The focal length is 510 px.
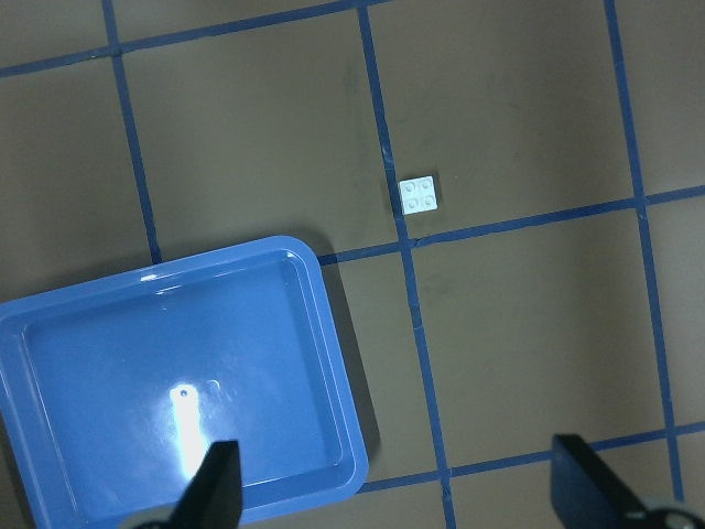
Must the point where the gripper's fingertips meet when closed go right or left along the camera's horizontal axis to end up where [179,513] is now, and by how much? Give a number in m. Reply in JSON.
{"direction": "left", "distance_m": 0.050}

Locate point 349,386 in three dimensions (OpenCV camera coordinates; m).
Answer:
(-0.005, 0.123, 0.520)

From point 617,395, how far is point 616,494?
1.528 feet

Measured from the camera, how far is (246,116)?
0.500 m

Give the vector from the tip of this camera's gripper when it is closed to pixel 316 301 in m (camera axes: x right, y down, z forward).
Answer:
(-0.047, -0.023, 0.321)

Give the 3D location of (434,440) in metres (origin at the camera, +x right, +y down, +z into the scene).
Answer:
(0.082, 0.180, 0.524)

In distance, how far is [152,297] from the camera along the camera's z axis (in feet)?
1.681

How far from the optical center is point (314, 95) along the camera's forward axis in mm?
498

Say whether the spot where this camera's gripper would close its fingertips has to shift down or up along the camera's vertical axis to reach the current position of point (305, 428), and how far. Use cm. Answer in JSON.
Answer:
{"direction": "down", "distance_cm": 10.9}

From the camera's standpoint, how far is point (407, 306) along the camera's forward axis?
51.4 cm

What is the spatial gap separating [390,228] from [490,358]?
0.545 feet

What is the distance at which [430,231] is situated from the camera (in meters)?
0.508

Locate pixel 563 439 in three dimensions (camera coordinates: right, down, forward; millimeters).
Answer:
(57, 48, 140)

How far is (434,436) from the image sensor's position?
524 mm

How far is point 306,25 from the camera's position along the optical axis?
1.619 feet

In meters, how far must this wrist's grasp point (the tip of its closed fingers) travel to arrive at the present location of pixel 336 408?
0.366

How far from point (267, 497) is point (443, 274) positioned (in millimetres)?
281

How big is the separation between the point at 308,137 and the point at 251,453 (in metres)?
0.324

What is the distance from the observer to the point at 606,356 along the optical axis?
20.37 inches

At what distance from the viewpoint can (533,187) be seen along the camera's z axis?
0.505 m

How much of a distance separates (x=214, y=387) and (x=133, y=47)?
0.343 metres

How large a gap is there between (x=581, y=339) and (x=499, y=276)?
106 millimetres
